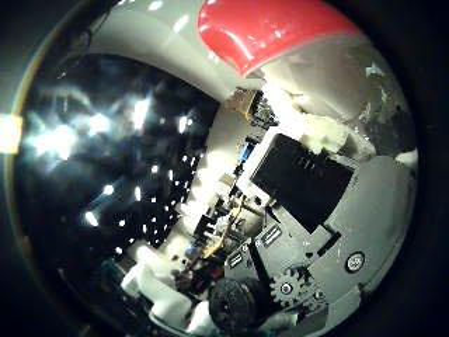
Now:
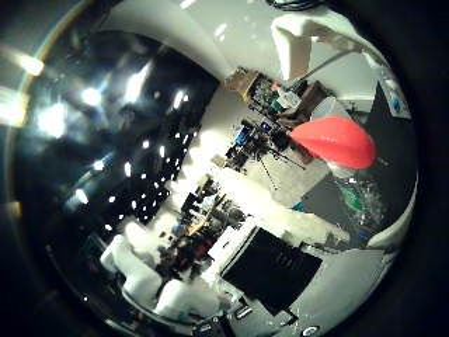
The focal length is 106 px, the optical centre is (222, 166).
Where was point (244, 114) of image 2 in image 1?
[248, 131]
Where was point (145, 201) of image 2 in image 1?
[156, 225]
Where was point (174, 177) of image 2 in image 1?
[184, 200]
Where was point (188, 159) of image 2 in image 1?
[197, 181]
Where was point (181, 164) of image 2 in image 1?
[190, 187]
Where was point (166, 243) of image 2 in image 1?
[179, 267]
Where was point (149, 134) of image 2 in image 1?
[158, 156]
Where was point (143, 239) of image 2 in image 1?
[156, 263]
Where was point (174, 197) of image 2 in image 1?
[185, 220]
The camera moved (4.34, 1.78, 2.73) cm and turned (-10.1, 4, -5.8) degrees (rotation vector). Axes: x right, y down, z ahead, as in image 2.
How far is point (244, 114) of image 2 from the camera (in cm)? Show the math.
Same point in image 1: (248, 131)
Lens distortion: small
Corrected for the turn = (248, 131) rotated by (10.1, -4, 5.8) degrees = (246, 112)
Shift in x = 246 - 244 = 2 px, too small to triangulate
Depth by eye ≈ 509.9 cm
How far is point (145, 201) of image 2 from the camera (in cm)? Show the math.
Same point in image 1: (156, 225)
Lens distortion: too large to triangulate
Depth by eye ≈ 538.4 cm
